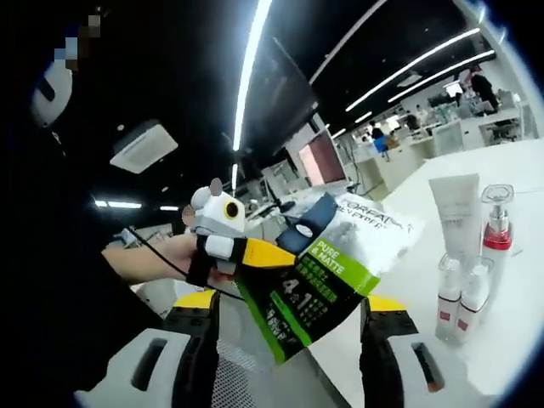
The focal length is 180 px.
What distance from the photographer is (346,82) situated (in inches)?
132.17

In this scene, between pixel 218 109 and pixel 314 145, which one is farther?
pixel 218 109

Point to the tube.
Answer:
(456, 212)

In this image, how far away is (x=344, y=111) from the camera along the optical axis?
4.446 m

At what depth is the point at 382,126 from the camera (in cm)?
409.0

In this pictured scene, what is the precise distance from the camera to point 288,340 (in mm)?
125

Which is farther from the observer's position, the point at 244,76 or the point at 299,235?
the point at 244,76

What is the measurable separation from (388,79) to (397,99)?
0.644 metres

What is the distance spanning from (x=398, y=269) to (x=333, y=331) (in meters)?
0.178

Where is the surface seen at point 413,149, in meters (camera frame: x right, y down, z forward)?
(1.819, -0.871, 1.898)

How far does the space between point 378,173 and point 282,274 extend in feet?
11.910

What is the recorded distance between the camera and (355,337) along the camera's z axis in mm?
206

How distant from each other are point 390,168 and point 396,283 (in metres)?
2.778

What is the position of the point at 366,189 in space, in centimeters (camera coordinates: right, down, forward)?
(173.0, -44.7, 339.9)

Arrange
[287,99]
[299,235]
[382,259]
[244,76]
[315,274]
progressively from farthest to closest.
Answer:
[244,76] → [287,99] → [299,235] → [315,274] → [382,259]

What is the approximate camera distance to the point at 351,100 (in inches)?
161.10

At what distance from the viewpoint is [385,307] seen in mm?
80

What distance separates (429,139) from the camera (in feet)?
5.288

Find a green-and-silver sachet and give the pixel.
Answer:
(336, 276)
